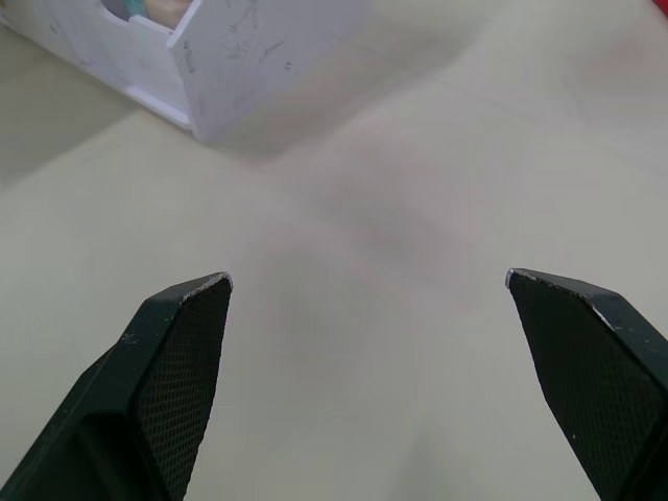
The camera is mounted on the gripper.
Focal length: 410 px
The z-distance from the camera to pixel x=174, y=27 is 0.218 meters.
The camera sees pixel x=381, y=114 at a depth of 0.273 meters.
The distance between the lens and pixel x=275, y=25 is 0.258 meters.
